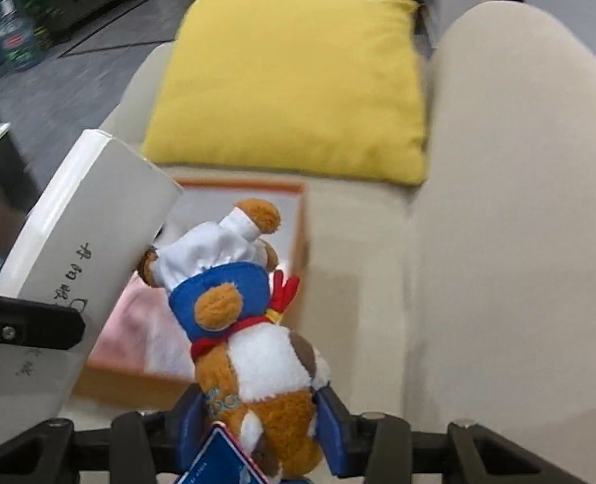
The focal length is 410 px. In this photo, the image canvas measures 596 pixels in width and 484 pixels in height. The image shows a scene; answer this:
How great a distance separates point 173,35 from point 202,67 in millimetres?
2049

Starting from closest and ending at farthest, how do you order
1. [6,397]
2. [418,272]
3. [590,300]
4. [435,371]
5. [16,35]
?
1. [6,397]
2. [590,300]
3. [435,371]
4. [418,272]
5. [16,35]

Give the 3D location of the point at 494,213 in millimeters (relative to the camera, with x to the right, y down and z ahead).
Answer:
(176, -29, 348)

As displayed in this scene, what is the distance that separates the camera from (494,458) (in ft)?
0.234

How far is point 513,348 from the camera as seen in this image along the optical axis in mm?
255

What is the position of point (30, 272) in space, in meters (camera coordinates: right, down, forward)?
(-0.100, 0.009, 0.135)

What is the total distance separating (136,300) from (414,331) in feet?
0.920

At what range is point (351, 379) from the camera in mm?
408

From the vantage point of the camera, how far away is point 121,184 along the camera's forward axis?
16.1 centimetres

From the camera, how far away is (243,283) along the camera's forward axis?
0.451 feet

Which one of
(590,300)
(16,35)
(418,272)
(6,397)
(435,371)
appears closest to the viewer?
(6,397)

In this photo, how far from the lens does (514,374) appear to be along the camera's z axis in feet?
0.791

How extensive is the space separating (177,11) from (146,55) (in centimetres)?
93.0

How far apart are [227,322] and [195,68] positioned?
1.932ft

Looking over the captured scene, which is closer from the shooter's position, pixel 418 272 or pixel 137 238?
pixel 137 238

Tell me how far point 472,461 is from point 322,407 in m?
0.056

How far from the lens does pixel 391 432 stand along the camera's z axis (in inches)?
3.37

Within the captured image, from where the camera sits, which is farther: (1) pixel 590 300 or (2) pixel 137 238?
(1) pixel 590 300

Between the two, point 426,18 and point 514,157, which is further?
point 426,18

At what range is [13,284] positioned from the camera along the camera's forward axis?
133 mm

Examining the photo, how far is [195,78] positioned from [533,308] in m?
0.564

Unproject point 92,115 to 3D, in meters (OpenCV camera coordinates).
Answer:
(-0.880, -0.579, 1.630)

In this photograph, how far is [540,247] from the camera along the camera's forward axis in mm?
271
